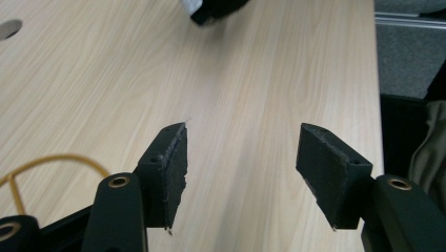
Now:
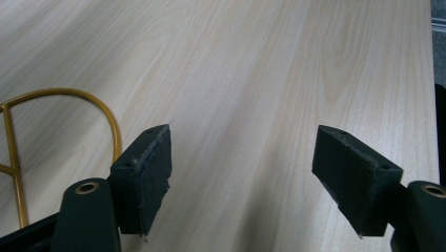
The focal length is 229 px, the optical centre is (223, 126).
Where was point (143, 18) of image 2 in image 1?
[127, 74]
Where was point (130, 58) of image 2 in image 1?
[120, 117]
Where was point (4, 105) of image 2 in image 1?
[9, 174]
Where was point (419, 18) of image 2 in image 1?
[366, 60]
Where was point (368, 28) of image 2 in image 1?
[326, 73]
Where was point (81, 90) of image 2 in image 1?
[79, 155]
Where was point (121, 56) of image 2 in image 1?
[111, 116]
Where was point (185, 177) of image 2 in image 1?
[181, 231]
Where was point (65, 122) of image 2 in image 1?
[68, 187]
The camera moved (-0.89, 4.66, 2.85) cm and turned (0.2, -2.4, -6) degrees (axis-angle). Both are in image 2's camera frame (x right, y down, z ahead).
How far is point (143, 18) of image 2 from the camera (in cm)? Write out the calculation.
Match in image 1: (127, 74)
Lens distortion: small
Corrected for the turn = (127, 74) rotated by (-0.2, 2.4, 6) degrees = (144, 67)
Shift in y = 67 − 18 = 49 px
Pixels from centre = 67 − 126 = -59 px
Depth = (focal length × move down − pixels from centre × move ahead) / shift = (229 × 4.66 − (-59) × 2.85) / 49 = (1067.14 − (-168.15)) / 49 = 1235.29 / 49 = 25.2 cm
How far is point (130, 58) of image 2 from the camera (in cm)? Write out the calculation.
Match in image 1: (120, 117)
Lens distortion: small
Corrected for the turn = (120, 117) rotated by (-0.2, 2.4, 6) degrees = (133, 108)
Shift in y = 108 − 58 = 50 px
Pixels from centre = 108 − 126 = -18 px
Depth = (focal length × move down − pixels from centre × move ahead) / shift = (229 × 4.66 − (-18) × 2.85) / 50 = (1067.14 − (-51.3)) / 50 = 1118.44 / 50 = 22.4 cm
